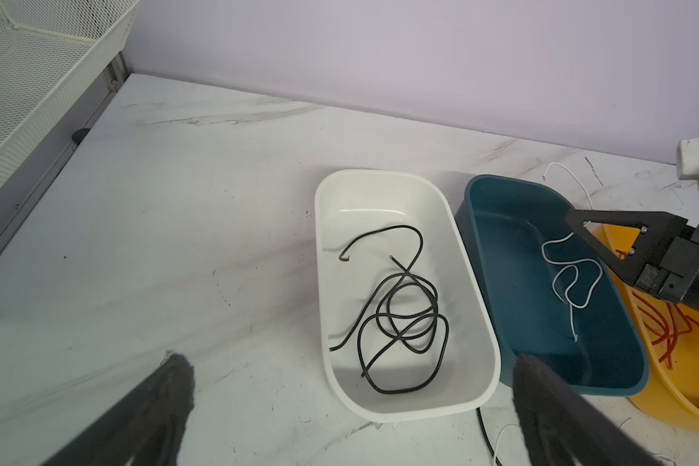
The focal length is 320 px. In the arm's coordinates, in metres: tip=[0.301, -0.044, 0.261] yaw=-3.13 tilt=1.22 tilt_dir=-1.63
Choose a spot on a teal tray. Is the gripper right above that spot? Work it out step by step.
Teal tray: pixel (536, 311)
Where the gripper would land: (297, 464)
Error right in the picture: about 0.278 m
Error up in the picture: about 0.141 m
Picture right, in the arm's axes = (cos(yaw), sin(yaw)) = (cos(-3.13), sin(-3.13)) = (-1.000, -0.012)
Picture up, in the arm's axes = (-sin(yaw), cos(yaw)) = (0.012, -1.000)
Move = error right * picture right + error up * picture up = 0.278 * (-1.000, -0.012) + 0.141 * (0.012, -1.000) = (-0.276, -0.144) m
New position = tip + move = (0.301, -0.044) + (-0.276, -0.144) = (0.025, -0.188) m
Distance to move = sqrt((-0.276)^2 + (-0.144)^2) = 0.311 m
Lined up (within 0.02 m)? 0.311 >= 0.02, so no
